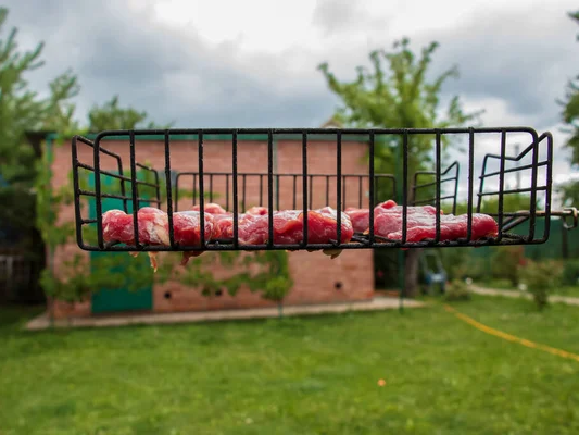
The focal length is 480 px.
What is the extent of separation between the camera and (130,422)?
4.31 metres

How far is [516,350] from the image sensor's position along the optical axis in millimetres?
6707

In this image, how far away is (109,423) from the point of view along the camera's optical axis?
4266 mm

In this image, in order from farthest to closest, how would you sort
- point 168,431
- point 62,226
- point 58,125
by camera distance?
point 58,125 > point 62,226 > point 168,431

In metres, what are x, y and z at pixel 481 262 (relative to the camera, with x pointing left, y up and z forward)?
(-6.21, -1.46, 15.62)

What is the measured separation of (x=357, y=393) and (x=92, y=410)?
2.65 meters

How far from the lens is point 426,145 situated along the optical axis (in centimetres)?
1142

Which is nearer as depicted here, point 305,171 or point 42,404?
point 305,171

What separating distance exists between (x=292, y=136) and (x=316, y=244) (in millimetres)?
8845

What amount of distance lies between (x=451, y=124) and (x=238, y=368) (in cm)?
900

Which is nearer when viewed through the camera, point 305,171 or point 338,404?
point 305,171

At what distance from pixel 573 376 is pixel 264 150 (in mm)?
6474

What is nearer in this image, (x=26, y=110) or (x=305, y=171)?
(x=305, y=171)

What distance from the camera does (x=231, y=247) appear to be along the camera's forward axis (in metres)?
1.22

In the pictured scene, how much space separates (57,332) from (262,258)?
3.96 m

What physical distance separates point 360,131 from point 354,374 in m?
4.86

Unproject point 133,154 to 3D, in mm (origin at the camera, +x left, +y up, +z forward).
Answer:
(388, 155, 1182)

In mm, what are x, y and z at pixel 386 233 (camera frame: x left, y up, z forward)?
(-298, -48, 1483)

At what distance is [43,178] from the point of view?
28.7 feet

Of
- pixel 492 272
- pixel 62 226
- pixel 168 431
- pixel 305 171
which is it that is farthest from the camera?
pixel 492 272

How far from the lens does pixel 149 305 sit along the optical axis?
9.90 meters

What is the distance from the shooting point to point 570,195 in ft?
50.2

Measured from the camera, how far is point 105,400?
15.9ft
